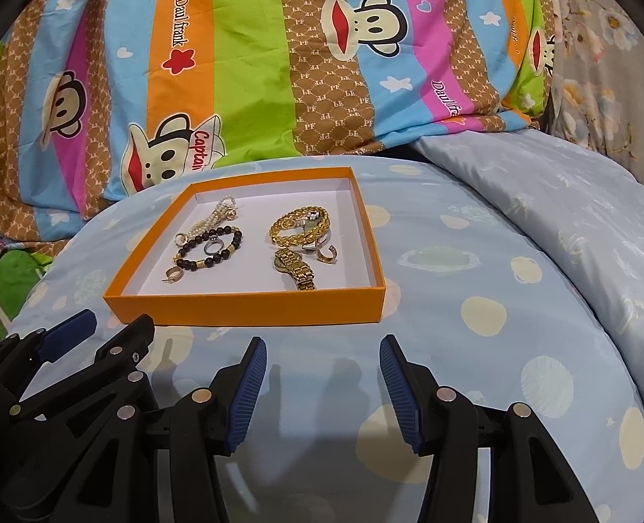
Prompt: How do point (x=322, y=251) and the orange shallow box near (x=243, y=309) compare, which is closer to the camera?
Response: orange shallow box near (x=243, y=309)

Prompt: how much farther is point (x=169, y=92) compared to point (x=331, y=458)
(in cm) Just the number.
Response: 26.8

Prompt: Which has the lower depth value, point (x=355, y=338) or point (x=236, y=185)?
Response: point (x=355, y=338)

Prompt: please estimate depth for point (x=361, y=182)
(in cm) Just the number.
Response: 34.4

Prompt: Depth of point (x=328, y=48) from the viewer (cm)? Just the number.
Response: 42.0

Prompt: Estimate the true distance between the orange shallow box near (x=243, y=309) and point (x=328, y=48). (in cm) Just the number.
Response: 53.5

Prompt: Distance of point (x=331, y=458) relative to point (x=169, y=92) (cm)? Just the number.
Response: 57.3

